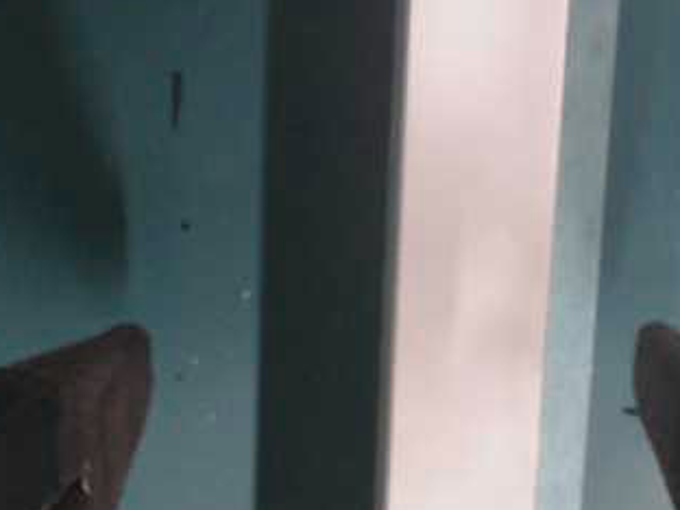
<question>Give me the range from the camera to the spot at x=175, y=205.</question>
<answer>About 148 mm.</answer>
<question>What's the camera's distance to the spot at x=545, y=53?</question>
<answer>About 141 mm.</answer>
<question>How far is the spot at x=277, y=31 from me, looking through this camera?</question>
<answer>About 144 mm.</answer>
